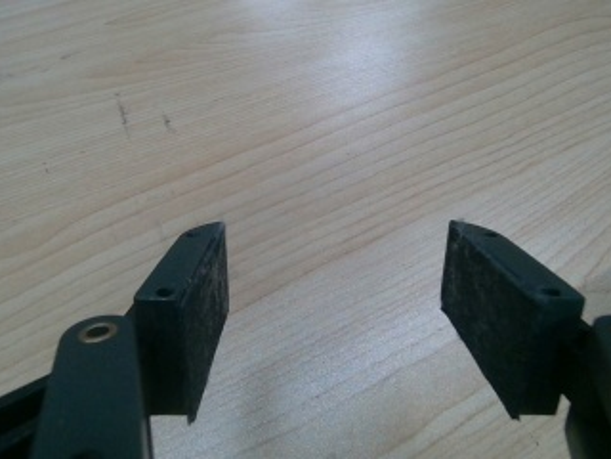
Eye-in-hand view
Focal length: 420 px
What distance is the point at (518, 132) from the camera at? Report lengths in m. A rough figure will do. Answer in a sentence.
From the viewpoint of this photo, the point at (518, 132) is 0.21 metres away.
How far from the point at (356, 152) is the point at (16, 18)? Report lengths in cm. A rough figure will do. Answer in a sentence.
The estimated distance from the point at (356, 152) to the point at (16, 18) is 26 centimetres.
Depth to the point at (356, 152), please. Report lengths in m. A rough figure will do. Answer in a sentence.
Measured from the camera, the point at (356, 152) is 0.20 metres away.
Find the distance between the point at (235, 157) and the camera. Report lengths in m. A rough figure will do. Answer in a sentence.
From where the picture was taken, the point at (235, 157) is about 0.20 metres away.
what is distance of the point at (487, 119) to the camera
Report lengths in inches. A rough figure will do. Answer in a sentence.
The point at (487, 119) appears at a camera distance of 8 inches.
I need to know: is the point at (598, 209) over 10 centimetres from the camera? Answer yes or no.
yes
